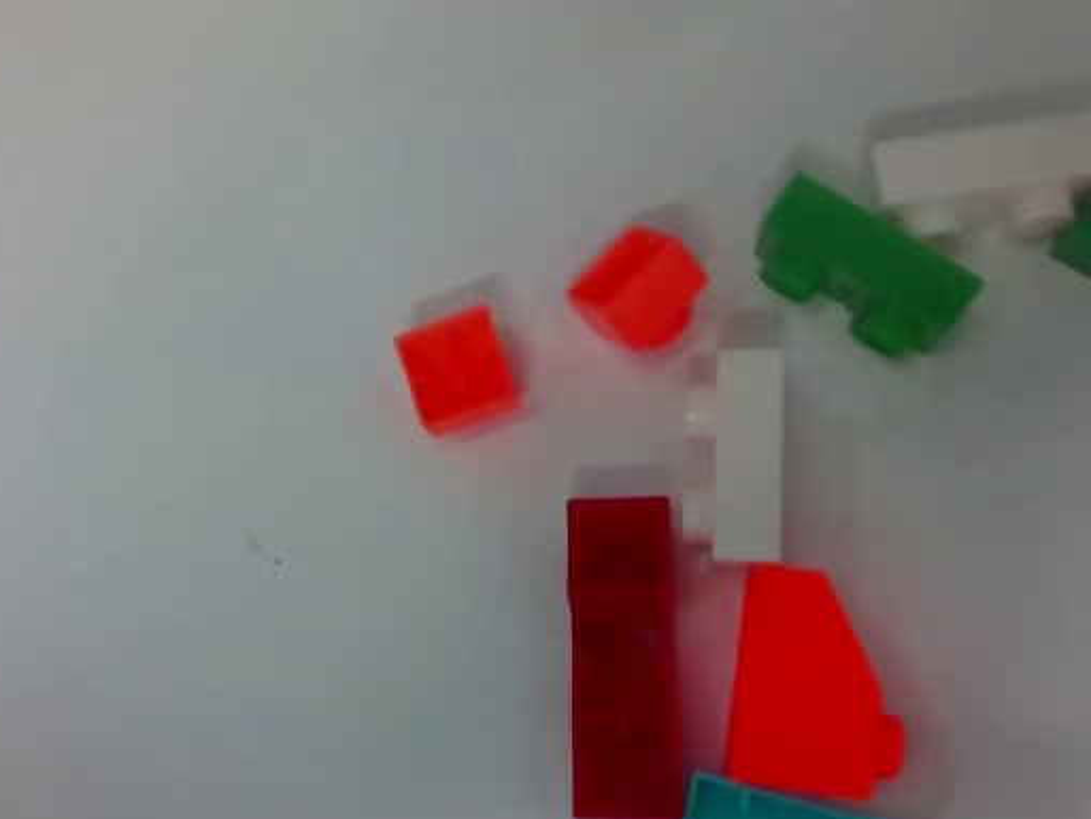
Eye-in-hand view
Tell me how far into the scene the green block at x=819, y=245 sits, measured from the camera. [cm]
19.1
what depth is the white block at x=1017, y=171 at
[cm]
18.8
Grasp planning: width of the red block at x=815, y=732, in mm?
20
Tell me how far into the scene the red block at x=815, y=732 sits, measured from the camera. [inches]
7.3
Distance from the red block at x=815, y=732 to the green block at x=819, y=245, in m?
0.071
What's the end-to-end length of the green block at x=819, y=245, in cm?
3.1
